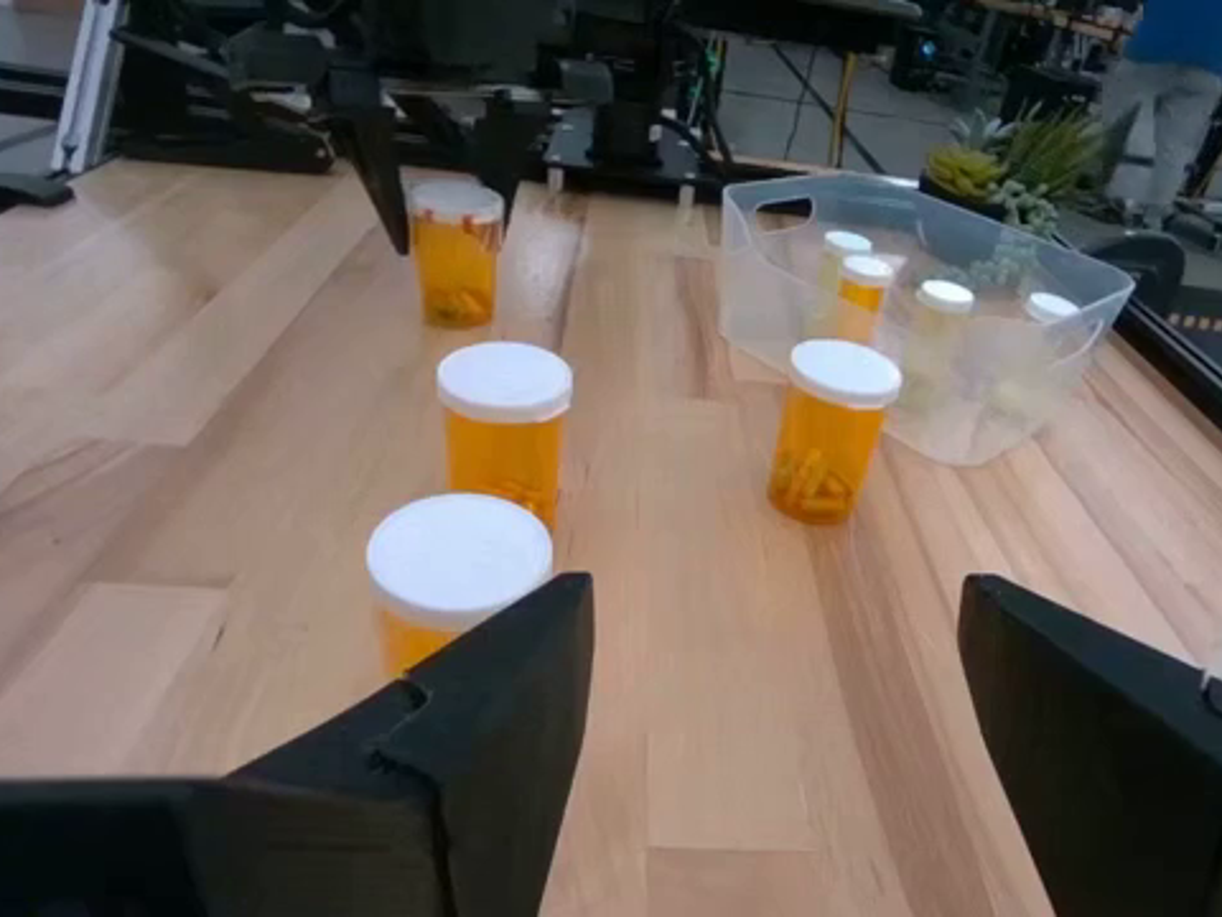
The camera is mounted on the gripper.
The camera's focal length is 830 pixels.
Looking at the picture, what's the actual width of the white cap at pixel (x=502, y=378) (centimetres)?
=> 4.5 cm
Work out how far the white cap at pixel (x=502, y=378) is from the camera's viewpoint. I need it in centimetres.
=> 28.9 cm
